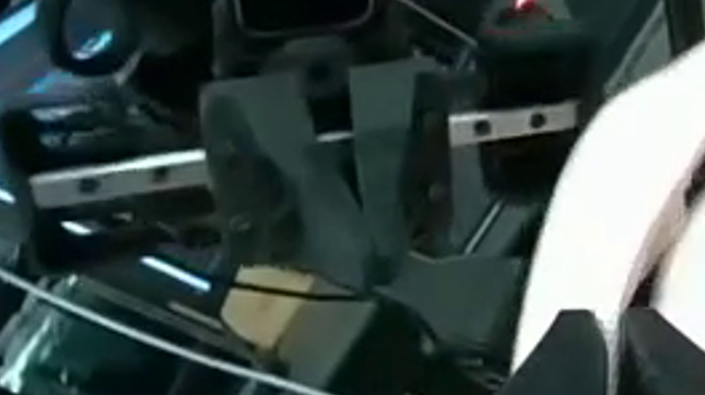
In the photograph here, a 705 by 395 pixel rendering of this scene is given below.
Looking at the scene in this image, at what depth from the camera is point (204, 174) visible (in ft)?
0.91

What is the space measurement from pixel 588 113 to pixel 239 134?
0.12 meters

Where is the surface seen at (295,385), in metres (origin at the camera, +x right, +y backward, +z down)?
(-0.059, -1.013, 0.214)

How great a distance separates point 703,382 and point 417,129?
180 mm

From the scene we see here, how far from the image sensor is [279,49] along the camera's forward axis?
28.4cm

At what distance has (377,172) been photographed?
0.792 ft

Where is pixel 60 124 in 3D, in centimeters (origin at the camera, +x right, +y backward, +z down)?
(-8.4, -27.7, -2.2)

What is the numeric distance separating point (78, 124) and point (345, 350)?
2.385 ft

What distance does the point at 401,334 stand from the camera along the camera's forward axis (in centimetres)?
97.8

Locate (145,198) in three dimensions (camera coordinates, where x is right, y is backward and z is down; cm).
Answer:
(-6.1, -28.2, 0.0)

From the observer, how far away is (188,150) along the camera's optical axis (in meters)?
0.28

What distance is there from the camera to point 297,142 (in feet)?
0.84

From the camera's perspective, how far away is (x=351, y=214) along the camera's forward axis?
0.24 metres

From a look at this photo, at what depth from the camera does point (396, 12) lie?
291mm

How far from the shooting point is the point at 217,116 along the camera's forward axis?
26.2 centimetres
